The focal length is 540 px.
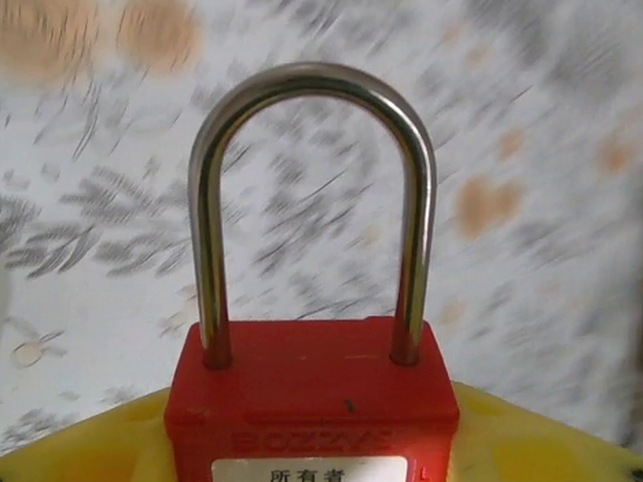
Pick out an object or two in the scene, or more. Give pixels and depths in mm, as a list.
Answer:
- red padlock (315,403): 73 mm

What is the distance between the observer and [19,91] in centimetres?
15.5

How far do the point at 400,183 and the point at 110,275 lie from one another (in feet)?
0.52

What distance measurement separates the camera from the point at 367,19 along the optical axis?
0.817 ft

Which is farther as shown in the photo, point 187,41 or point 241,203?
point 241,203

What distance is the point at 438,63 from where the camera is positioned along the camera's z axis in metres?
0.29

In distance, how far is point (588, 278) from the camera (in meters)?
0.48

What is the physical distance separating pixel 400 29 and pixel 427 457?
236 millimetres

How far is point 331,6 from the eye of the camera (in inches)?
9.18

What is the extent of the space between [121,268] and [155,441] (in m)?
0.12

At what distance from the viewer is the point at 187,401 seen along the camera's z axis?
2.85 inches

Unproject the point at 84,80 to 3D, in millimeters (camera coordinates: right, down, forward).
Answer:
(-76, -52, 167)

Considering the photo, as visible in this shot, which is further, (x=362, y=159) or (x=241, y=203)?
(x=362, y=159)

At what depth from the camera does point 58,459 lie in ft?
0.23

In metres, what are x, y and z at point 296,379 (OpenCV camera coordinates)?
(-0.004, 0.020, 0.076)

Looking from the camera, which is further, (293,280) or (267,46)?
(293,280)

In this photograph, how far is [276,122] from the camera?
222 millimetres

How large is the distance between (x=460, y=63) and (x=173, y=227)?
0.20 m
